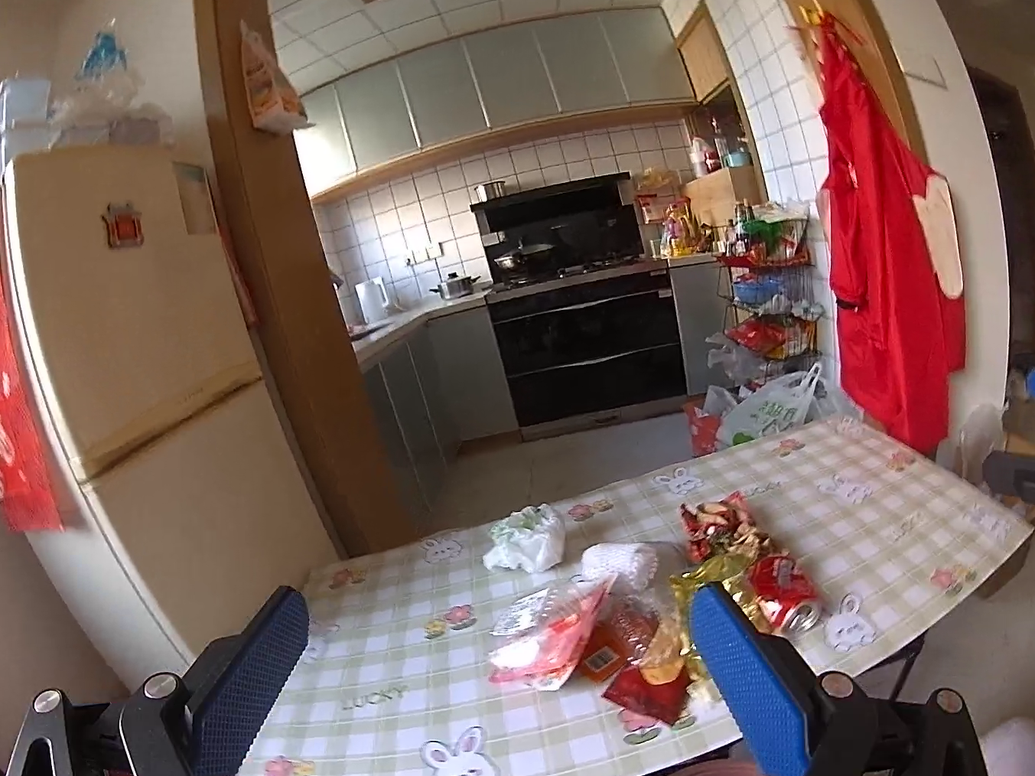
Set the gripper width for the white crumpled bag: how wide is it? 11.2 centimeters
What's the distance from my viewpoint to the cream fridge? 55.6 centimeters
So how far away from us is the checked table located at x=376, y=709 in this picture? 52.2 centimeters
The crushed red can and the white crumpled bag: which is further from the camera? The white crumpled bag
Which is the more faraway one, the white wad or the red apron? The red apron
